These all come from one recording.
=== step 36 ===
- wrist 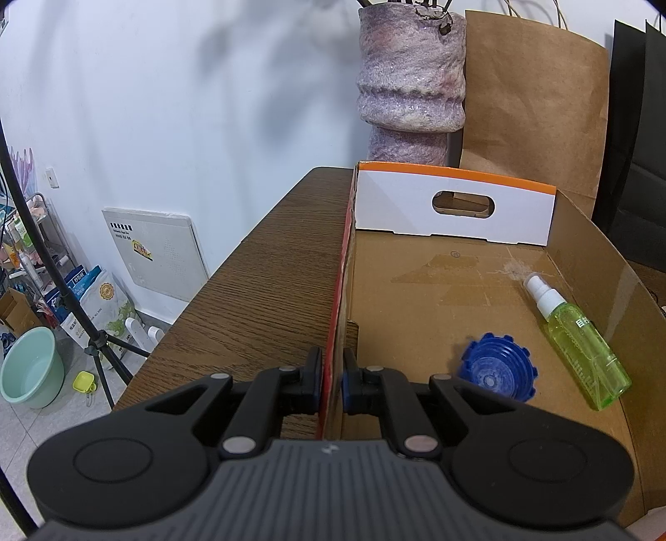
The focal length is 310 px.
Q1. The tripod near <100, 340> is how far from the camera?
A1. 540 mm

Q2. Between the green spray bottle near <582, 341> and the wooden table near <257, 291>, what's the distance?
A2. 263 mm

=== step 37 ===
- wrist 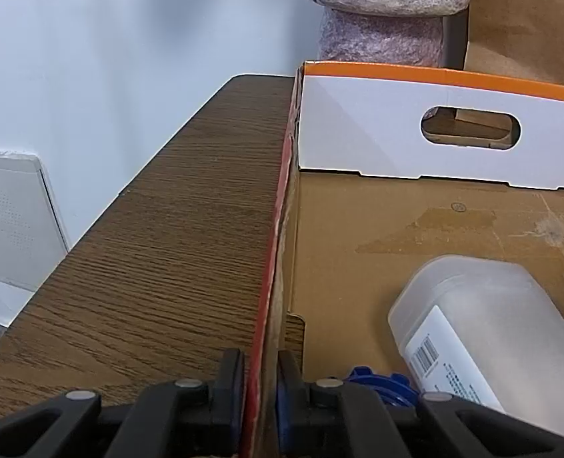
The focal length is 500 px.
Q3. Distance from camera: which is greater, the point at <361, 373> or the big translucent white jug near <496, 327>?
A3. The point at <361, 373>

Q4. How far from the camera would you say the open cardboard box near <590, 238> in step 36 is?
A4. 212 mm

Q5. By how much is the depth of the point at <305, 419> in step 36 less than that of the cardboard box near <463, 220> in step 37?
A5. 113 mm

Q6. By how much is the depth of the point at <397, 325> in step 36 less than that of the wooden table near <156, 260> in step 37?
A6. 43 mm

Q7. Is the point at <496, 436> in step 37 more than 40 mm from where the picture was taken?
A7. Yes

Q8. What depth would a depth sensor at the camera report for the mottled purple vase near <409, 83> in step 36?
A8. 269 mm

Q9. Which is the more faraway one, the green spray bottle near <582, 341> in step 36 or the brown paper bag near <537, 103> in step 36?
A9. The brown paper bag

